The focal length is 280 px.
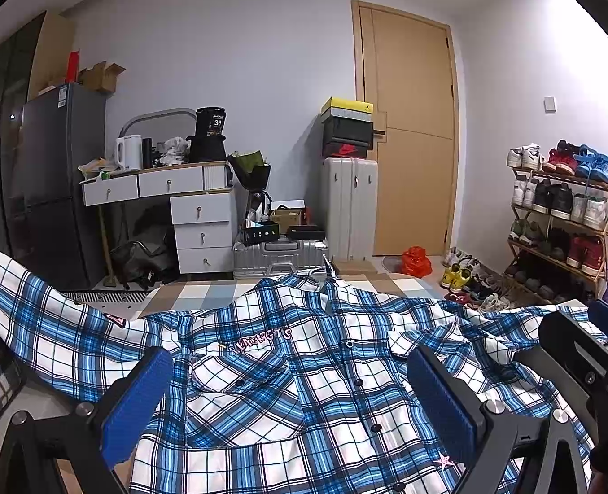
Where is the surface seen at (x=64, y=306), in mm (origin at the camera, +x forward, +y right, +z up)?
(231, -285, -63)

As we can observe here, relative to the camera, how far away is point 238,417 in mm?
264

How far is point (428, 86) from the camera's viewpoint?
1.739 meters

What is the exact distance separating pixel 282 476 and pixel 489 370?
340 mm

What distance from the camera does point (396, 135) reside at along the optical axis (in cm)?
184.7

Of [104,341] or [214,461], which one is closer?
[214,461]

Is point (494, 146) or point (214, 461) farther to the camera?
point (494, 146)

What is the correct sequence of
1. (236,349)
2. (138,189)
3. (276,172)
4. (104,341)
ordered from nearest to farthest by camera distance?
(104,341) → (236,349) → (138,189) → (276,172)

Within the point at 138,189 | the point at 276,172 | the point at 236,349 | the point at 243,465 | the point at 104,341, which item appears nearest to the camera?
the point at 243,465

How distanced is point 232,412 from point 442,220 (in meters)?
2.241

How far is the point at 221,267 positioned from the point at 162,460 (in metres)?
1.371

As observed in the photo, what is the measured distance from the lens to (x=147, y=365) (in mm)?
81

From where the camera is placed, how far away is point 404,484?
0.178 metres

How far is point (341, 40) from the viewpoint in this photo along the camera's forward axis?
158.0 cm

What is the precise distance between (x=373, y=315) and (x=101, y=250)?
71.86 inches

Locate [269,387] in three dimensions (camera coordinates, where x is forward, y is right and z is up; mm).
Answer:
(314, -42, -176)

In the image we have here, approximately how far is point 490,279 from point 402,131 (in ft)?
3.969

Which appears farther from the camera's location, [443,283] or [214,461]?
[443,283]

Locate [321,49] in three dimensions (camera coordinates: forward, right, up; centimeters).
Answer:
(159.1, 14.0, 140.7)

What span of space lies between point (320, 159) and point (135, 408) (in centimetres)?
190.8

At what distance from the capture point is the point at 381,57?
164.4 cm

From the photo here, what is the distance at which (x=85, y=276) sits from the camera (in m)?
1.351

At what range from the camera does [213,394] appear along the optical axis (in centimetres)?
28.9
